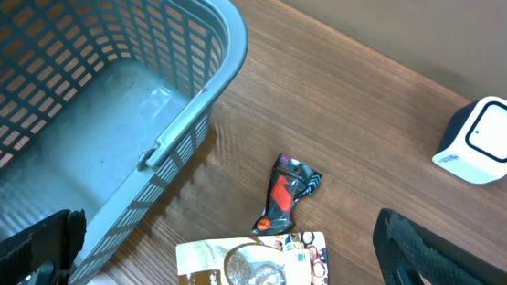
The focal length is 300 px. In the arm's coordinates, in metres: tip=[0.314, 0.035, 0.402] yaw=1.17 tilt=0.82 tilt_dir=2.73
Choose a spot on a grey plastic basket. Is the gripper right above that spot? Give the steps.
Grey plastic basket: at (47, 20)
Where the gripper would land: (222, 231)
Gap right in the picture ~ -0.252 m
Gap up in the picture ~ 0.276 m
Picture right, in the arm's axes = (cos(yaw), sin(yaw)) = (cos(1.17), sin(1.17)) = (0.390, 0.921)
Picture up, in the arm's axes = (-sin(yaw), cos(yaw)) = (-0.921, 0.390)
Move = gap right * picture right + gap up * picture up = -0.252 * (0.390, 0.921) + 0.276 * (-0.921, 0.390) = (-0.352, -0.124) m
Goal = tip + move = (0.314, 0.035) + (-0.352, -0.124) = (-0.038, -0.089) m
Length of the move = sqrt((-0.352)**2 + (-0.124)**2) = 0.373 m
Lined up (within 0.02 m)? 0.373 >= 0.02, so no
